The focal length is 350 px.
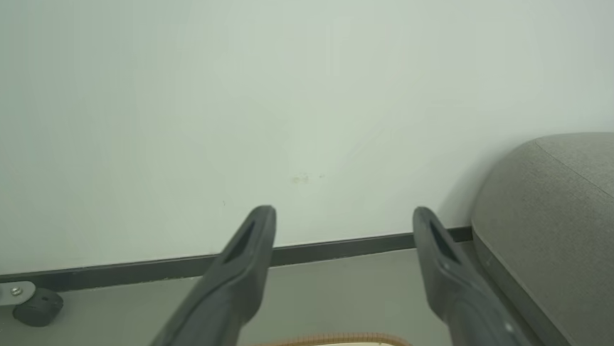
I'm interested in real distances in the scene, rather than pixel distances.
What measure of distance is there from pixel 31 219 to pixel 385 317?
0.592m

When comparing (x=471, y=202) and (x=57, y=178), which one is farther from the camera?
(x=471, y=202)

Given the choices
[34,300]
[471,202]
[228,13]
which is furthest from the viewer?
[471,202]

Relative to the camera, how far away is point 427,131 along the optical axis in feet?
1.975

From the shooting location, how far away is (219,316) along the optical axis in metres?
0.071

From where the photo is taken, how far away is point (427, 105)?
575mm

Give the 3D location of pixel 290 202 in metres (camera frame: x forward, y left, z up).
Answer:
(0.621, 0.027, -0.054)

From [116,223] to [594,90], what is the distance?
905 millimetres

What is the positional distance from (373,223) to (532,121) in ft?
1.220

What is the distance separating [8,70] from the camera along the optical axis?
428 mm

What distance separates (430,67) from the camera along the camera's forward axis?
538 millimetres

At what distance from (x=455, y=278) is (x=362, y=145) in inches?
20.47

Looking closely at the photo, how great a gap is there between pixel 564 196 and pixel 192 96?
572mm

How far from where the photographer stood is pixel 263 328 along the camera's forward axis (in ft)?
1.859

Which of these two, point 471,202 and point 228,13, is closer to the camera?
point 228,13

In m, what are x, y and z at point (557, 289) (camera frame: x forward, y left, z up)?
(0.485, -0.395, -0.182)

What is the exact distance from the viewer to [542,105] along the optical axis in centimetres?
62.1

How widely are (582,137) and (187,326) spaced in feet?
2.428

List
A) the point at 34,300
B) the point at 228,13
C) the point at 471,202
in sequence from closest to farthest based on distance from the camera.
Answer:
the point at 228,13, the point at 34,300, the point at 471,202

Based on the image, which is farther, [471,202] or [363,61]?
[471,202]

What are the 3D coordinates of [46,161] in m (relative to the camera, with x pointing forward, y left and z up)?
(0.491, 0.351, 0.014)

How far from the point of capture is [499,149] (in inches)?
25.98

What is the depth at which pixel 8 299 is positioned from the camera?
0.517m
